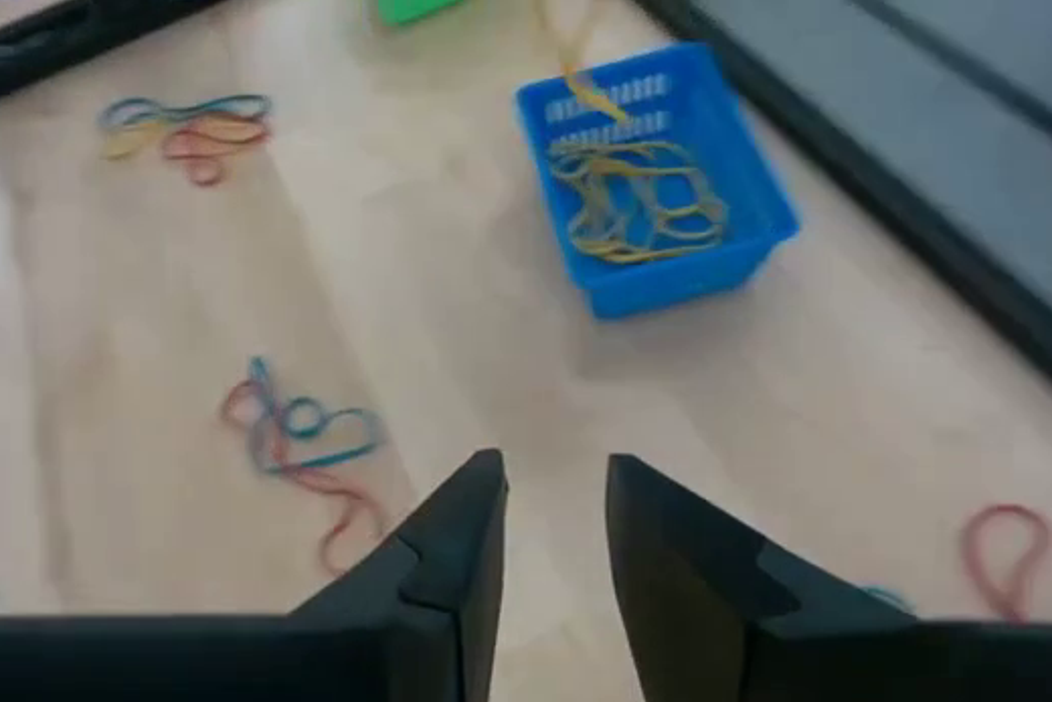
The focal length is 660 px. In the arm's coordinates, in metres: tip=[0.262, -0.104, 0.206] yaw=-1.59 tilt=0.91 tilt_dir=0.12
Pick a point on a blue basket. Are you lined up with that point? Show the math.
Blue basket: pixel (664, 85)
Spot straight below the gripper: (610, 650)
Error right in the picture ~ 0.062 m
Error up in the picture ~ 0.312 m
Picture right, in the arm's axes = (cos(yaw), sin(yaw)) = (cos(-1.59), sin(-1.59)) = (-0.019, -1.000)
Picture up, in the arm's axes = (-sin(yaw), cos(yaw)) = (1.000, -0.019)
Move = error right * picture right + error up * picture up = 0.062 * (-0.019, -1.000) + 0.312 * (1.000, -0.019) = (0.311, -0.068) m
New position = tip + move = (0.262, -0.104) + (0.311, -0.068) = (0.573, -0.172) m
Length of the move = sqrt(0.311**2 + (-0.068)**2) = 0.318 m
Lined up (within 0.02 m)? 0.318 >= 0.02, so no
